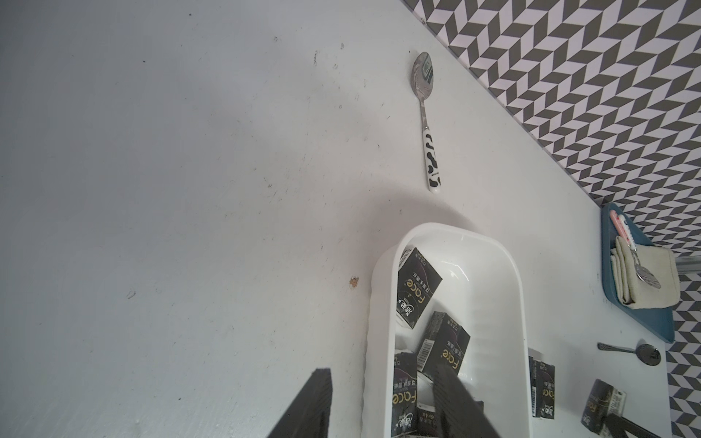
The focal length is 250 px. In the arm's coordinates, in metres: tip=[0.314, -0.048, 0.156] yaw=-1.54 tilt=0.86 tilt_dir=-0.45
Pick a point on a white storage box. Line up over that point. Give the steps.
White storage box: pixel (478, 294)
Spot straight below the gripper: (285, 328)
Gap right in the image ~ 0.228 m
Gap up in the image ~ 0.029 m
Image right, in the arm's axes = (cos(yaw), sin(yaw)) = (cos(-1.54), sin(-1.54)) = (0.031, -1.000)
Image up, in the arm's axes = (-sin(yaw), cos(yaw)) = (1.000, 0.031)
Move = gap right * image right + gap up * image up = 0.228 * (0.031, -1.000) + 0.029 * (1.000, 0.031) = (0.036, -0.227) m
New position = tip + move = (0.314, -0.048) + (0.036, -0.227) = (0.350, -0.275) m
Distance to move = sqrt(0.036**2 + (-0.227)**2) = 0.230 m
Lined up to begin with (within 0.02 m)? 0.230 >= 0.02, so no
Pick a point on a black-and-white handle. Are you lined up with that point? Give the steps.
Black-and-white handle: pixel (429, 152)
Spot straight below the gripper: (285, 328)
Gap right in the image ~ 0.173 m
Gap up in the image ~ 0.205 m
Image right, in the arm's axes = (cos(yaw), sin(yaw)) = (cos(-1.54), sin(-1.54)) = (0.031, -1.000)
Image up, in the arm's axes = (-sin(yaw), cos(yaw)) = (1.000, 0.031)
Move = gap right * image right + gap up * image up = 0.173 * (0.031, -1.000) + 0.205 * (1.000, 0.031) = (0.210, -0.167) m
New position = tip + move = (0.314, -0.048) + (0.210, -0.167) = (0.524, -0.215) m
Distance to move = sqrt(0.210**2 + (-0.167)**2) = 0.268 m
Lined up (within 0.02 m)? 0.268 >= 0.02, so no
